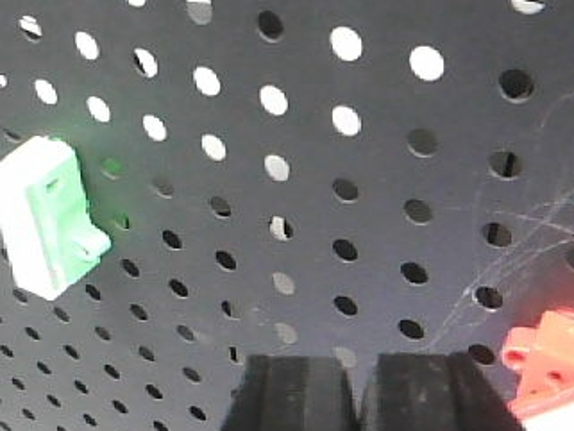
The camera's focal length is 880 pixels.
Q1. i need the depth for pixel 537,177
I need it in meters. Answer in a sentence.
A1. Looking through the camera, pixel 537,177 is about 0.161 meters away.

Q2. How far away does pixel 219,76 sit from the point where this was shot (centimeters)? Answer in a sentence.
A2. The camera sees pixel 219,76 at a depth of 18.8 centimeters.

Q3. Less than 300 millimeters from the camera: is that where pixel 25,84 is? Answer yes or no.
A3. Yes

